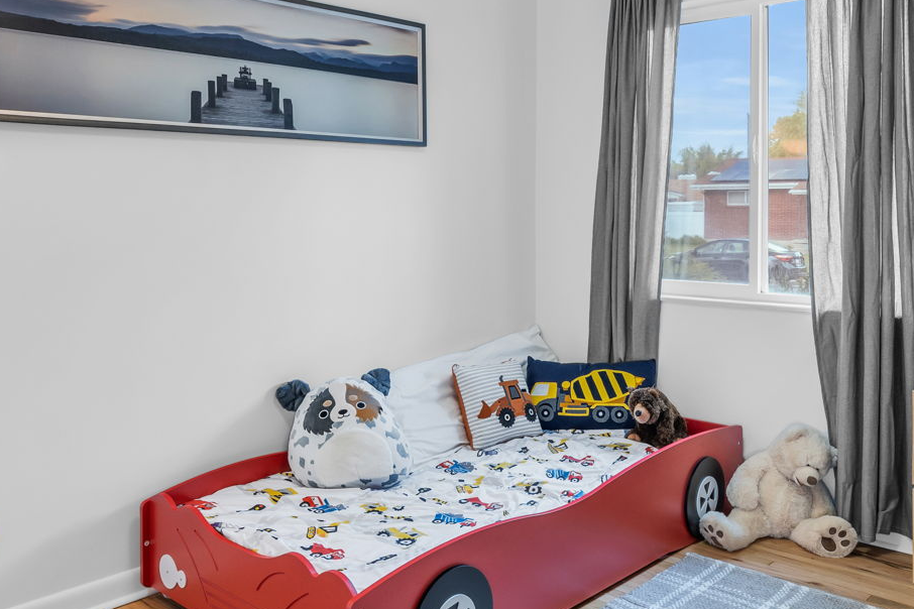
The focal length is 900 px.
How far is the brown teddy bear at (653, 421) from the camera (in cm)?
351.8
